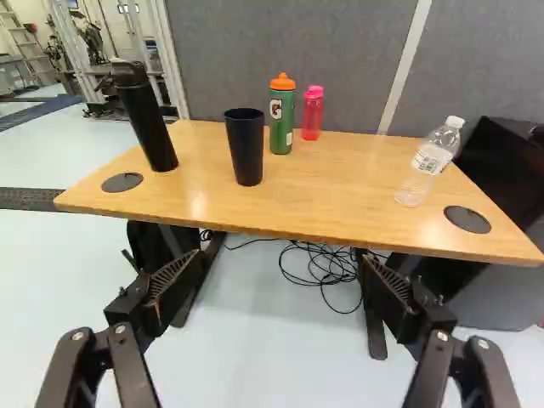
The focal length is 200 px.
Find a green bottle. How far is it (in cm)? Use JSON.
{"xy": [281, 119], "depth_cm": 59.9}
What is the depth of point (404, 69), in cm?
71.4
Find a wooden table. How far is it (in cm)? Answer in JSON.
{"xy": [341, 190], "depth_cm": 53.0}
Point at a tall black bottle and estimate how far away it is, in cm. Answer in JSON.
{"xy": [147, 119], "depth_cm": 48.0}
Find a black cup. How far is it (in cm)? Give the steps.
Position in the image: (246, 149)
Opposite edges: (244, 108), (244, 185)
Apparent span = 185 - 108 = 77 px
Physical span ~ 18.4 cm
Distance from the camera = focal length * physical span / apparent span = 200 * 18.4 / 77 = 47.8 cm
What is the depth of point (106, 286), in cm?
101.7
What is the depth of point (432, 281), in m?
0.917
